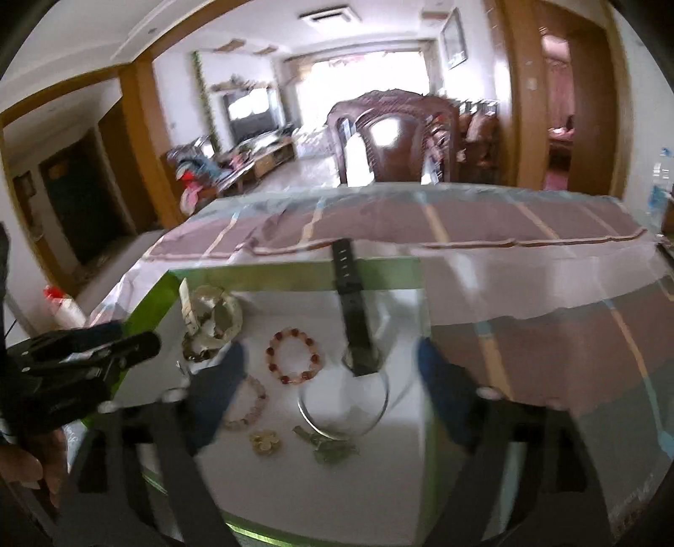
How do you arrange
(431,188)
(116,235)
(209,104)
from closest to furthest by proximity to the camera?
(431,188), (209,104), (116,235)

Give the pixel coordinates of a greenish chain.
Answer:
(333,450)

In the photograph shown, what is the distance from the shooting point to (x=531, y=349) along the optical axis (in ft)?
0.592

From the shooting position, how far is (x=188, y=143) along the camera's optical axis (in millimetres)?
2792

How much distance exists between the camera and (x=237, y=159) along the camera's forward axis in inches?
123.25

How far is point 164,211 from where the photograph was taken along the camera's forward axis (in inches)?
107.50

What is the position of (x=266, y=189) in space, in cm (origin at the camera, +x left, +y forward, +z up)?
(92.7, 336.3, 115.4)

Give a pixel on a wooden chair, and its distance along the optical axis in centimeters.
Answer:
(392, 139), 75.6 centimeters

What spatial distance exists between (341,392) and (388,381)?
1.53 inches

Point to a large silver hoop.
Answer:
[343,410]

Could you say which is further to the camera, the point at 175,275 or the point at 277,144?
the point at 277,144

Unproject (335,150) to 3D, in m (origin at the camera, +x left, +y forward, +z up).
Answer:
(-0.007, 0.836, 0.431)

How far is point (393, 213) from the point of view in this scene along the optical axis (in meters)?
0.427

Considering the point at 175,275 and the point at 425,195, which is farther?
the point at 425,195

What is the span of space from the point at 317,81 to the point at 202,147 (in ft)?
10.421

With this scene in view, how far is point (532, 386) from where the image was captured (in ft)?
0.505

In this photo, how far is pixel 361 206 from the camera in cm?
46.7

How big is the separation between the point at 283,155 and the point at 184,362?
15.367 feet

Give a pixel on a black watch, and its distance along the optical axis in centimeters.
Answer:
[356, 320], 19.4 centimeters

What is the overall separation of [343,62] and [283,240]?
5.771 metres

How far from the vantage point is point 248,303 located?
0.269 m
